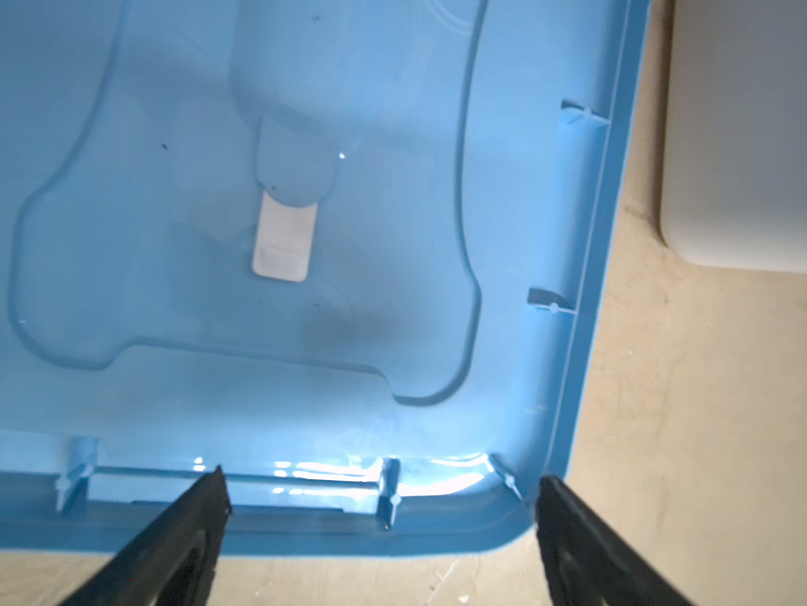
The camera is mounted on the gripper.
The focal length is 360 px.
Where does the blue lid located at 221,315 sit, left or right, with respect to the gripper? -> Left, judging by the image.
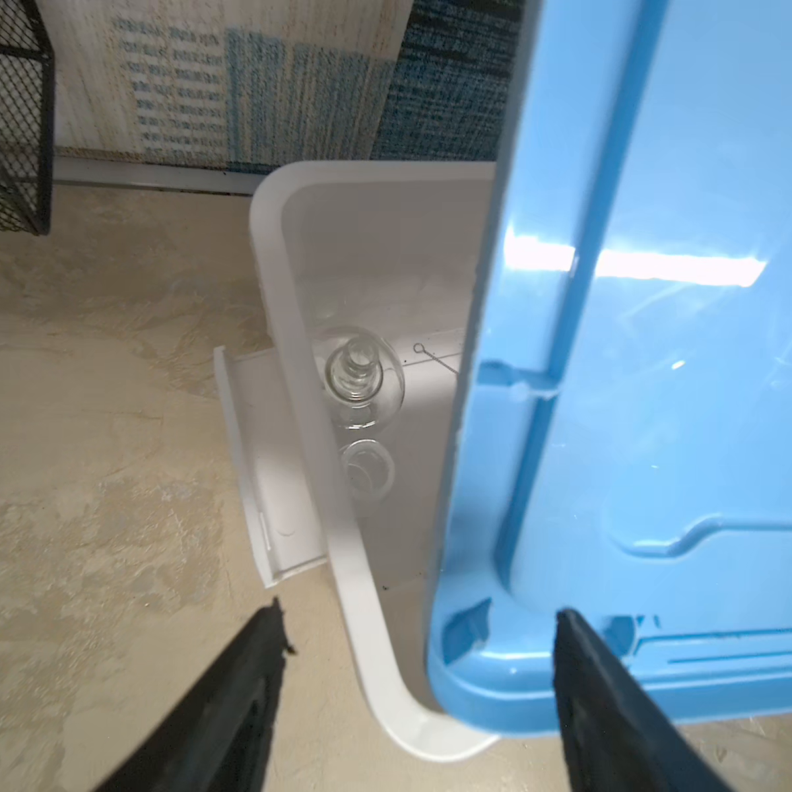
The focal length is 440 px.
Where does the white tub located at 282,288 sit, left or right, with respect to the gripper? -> Left, judging by the image.
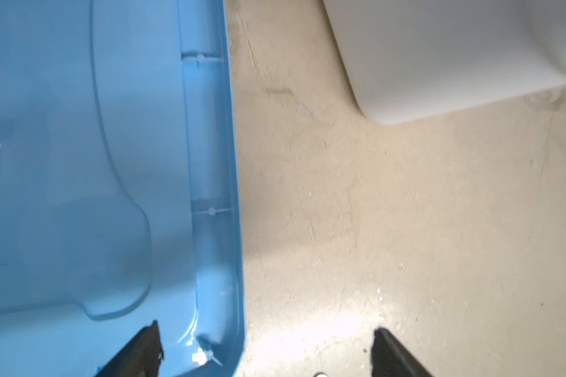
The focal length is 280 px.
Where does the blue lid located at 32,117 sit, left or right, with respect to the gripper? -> Left, judging by the image.
